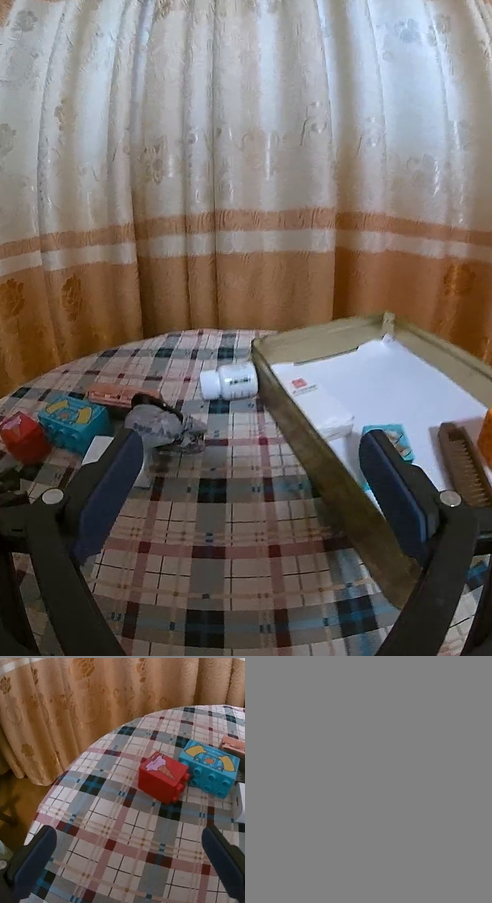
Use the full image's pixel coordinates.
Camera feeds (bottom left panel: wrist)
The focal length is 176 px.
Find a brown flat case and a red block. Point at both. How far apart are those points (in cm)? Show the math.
Brown flat case: at (243, 750), depth ≈ 16.4 cm
Red block: at (162, 777), depth ≈ 15.4 cm
Gap across the image ≈ 10.2 cm
Depth gap = 16.4 - 15.4 = 1.0 cm
Straight-line distance = sqrt(gap across the image^2 + depth gap^2) = sqrt(10.2^2 + 1.0^2) = 10.2 cm
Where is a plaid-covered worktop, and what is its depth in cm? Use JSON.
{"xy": [133, 882], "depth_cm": 11.5}
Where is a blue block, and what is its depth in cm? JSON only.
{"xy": [211, 767], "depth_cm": 15.9}
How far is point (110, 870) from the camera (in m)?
0.12
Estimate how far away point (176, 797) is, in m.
0.16
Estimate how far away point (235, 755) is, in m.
0.17
